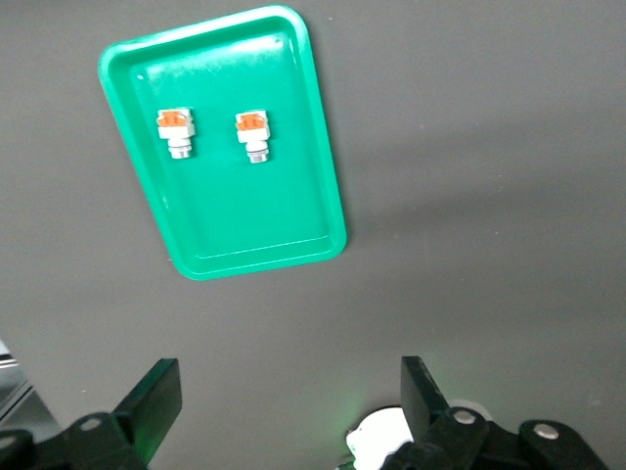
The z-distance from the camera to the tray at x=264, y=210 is 22.0 inches.
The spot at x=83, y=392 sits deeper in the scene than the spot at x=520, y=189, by 7.8 inches.
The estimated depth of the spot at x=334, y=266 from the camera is 23.4 inches.
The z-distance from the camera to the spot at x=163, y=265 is 23.8 inches.
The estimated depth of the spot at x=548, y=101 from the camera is 18.9 inches.
